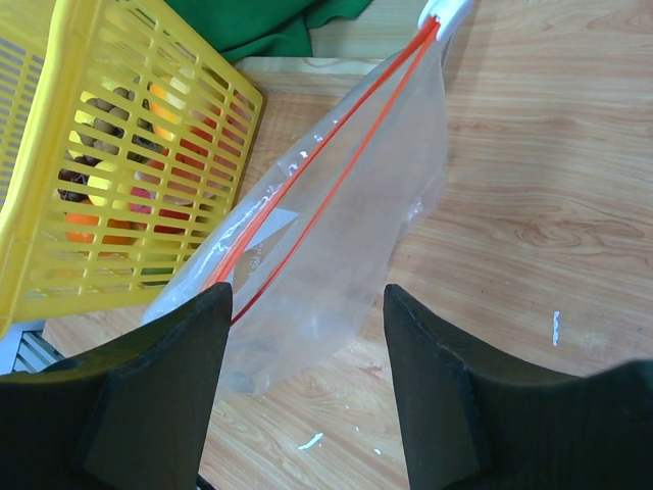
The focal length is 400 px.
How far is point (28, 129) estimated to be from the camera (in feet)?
0.853

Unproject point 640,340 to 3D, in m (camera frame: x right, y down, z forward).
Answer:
(0.220, 0.068, 0.272)

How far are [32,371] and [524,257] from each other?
0.796 m

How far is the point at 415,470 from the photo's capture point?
9.9 centimetres

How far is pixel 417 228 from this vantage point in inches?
14.38

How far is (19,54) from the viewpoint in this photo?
0.577m

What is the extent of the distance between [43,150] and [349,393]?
319 mm

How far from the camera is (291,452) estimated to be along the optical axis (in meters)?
0.402

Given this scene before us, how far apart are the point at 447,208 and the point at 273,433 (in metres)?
0.289

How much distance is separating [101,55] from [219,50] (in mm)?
153

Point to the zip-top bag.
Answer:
(357, 194)

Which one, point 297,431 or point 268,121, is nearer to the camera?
point 297,431

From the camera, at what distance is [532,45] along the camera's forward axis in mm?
334

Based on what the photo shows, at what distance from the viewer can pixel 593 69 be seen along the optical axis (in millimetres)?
309

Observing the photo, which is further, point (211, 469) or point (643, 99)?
point (211, 469)

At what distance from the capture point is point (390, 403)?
356mm

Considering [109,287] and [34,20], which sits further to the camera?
[34,20]

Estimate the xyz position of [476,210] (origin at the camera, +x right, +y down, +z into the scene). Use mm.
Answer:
(132, -27, 340)
